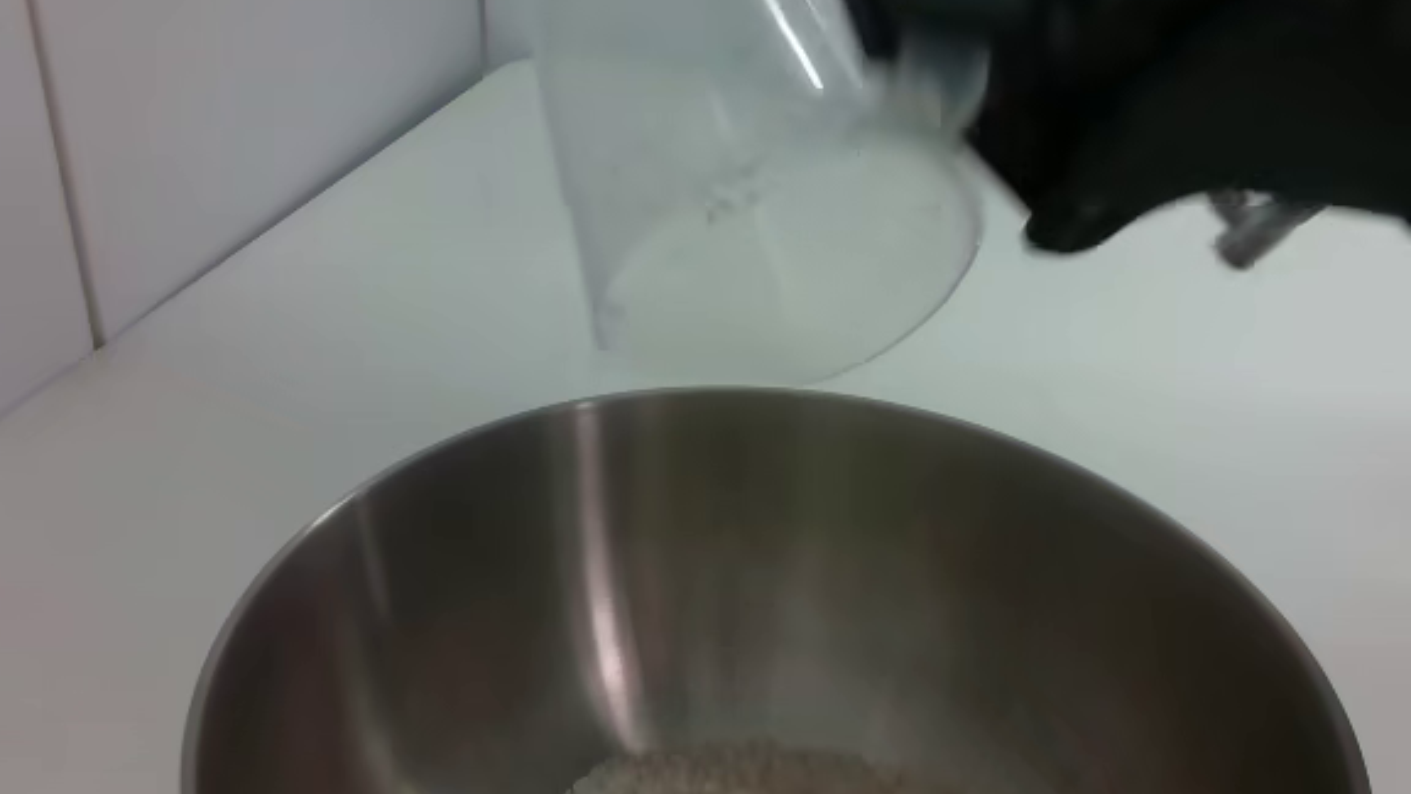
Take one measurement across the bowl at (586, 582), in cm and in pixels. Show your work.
True size ≈ 21.9 cm
Edges: (214, 650), (1304, 650)
Size in the image = 1304 − 214 = 1090 px
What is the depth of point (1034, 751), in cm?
36.0
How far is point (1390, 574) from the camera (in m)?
0.462
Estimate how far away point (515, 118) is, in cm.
82.5
